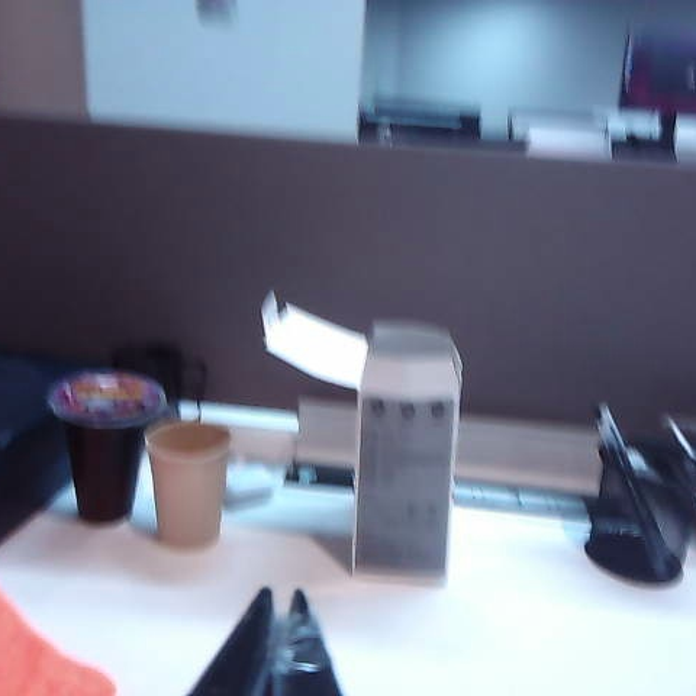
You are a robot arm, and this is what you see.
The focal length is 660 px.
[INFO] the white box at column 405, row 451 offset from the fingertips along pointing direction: 34.8 centimetres
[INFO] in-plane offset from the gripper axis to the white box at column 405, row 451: 5.4 centimetres right; 24.0 centimetres down
